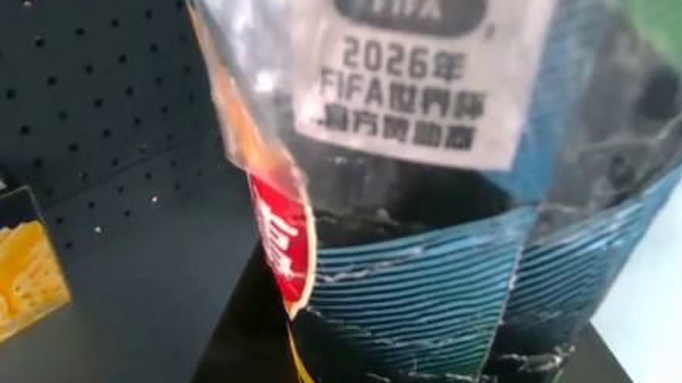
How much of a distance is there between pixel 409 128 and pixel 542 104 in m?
0.011

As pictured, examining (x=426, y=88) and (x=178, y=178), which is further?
(x=178, y=178)

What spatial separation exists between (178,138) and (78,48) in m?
0.106

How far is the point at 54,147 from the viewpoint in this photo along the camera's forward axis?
1.034 feet

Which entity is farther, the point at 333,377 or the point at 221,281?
the point at 221,281

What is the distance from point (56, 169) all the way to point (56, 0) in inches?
4.04

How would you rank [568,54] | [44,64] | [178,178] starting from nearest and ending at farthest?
1. [568,54]
2. [44,64]
3. [178,178]

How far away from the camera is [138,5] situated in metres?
0.320

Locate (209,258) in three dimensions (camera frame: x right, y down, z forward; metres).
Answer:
(-0.101, 0.052, 0.392)

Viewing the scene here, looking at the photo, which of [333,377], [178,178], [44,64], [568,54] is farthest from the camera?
[178,178]

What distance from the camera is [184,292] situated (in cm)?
36.2

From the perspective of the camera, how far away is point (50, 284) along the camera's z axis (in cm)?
32.5

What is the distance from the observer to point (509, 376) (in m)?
0.060

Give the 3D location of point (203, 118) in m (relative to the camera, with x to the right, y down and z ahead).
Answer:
(-0.108, -0.057, 0.404)

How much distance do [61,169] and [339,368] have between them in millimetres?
321

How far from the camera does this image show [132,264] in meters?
0.376

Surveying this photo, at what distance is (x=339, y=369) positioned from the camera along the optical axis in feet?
0.204

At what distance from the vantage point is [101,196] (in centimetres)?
35.8

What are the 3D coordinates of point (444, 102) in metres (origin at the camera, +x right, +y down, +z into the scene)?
(0.008, -0.007, 0.042)

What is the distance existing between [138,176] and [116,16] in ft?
0.379

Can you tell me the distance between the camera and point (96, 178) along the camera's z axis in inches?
13.75

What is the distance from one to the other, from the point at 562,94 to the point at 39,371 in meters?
0.345

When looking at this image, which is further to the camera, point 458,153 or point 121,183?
point 121,183
